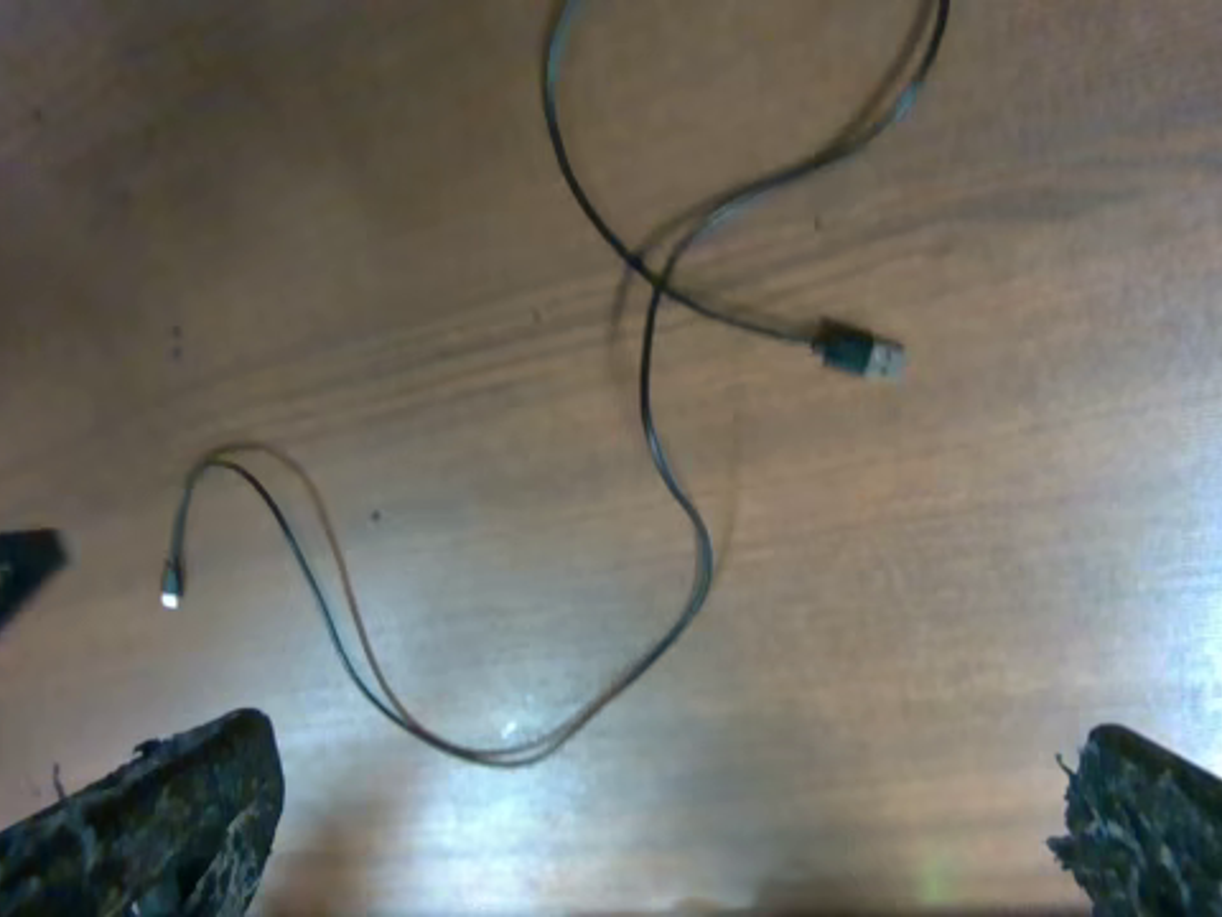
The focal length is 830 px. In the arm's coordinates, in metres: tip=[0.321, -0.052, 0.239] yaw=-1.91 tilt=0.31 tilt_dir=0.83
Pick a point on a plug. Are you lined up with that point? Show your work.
Plug: at (864, 355)
Going straight down, the gripper lands at: (867, 363)
Error right in the picture ≈ -0.001 m
Error up in the picture ≈ 0.004 m
Picture right, in the arm's axes = (cos(yaw), sin(yaw)) = (cos(-1.91), sin(-1.91)) = (-0.333, -0.943)
Picture up, in the arm's axes = (-sin(yaw), cos(yaw)) = (0.943, -0.333)
Move = error right × picture right + error up × picture up = -0.001 × (-0.333, -0.943) + 0.004 × (0.943, -0.333) = (0.004, 0.000) m
Target = tip + move = (0.321, -0.052) + (0.004, 0.000) = (0.325, -0.052) m
Distance to move = √(0.004² + 0.000²) = 0.004 m
Lined up (within 0.02 m)? 0.004 < 0.02, so yes
